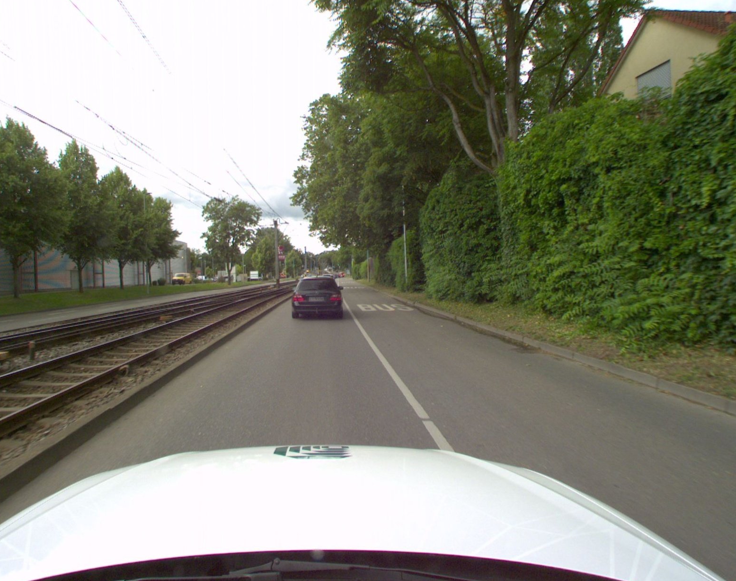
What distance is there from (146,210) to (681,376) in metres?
49.4

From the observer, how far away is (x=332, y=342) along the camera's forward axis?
1014cm

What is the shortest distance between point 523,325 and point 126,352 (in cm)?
880

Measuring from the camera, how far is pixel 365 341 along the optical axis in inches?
401

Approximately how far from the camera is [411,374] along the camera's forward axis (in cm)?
705

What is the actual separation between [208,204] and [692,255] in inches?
2782

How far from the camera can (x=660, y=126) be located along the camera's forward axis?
728cm

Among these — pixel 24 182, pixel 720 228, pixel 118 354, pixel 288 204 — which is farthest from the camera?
pixel 288 204

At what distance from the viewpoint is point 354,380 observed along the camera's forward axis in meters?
6.60

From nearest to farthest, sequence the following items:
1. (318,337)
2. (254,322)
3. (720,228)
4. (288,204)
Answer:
(720,228)
(318,337)
(254,322)
(288,204)

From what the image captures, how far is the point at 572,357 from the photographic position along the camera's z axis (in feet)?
28.2

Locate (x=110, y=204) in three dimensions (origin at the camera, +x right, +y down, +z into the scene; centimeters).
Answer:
(-2781, -911, 4558)

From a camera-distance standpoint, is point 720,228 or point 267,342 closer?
point 720,228

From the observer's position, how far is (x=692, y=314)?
7550 mm

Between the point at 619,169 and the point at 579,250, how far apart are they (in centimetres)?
177

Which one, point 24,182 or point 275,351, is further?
point 24,182

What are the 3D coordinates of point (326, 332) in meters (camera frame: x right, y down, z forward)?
(-1.15, 1.06, 11.78)

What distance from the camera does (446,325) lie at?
45.6 ft

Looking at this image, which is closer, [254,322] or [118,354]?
[118,354]

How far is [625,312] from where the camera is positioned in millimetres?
8233

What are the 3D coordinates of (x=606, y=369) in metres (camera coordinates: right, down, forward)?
(3.51, 1.17, 7.59)

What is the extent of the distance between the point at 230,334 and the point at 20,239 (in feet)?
87.0

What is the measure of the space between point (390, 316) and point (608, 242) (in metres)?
8.45
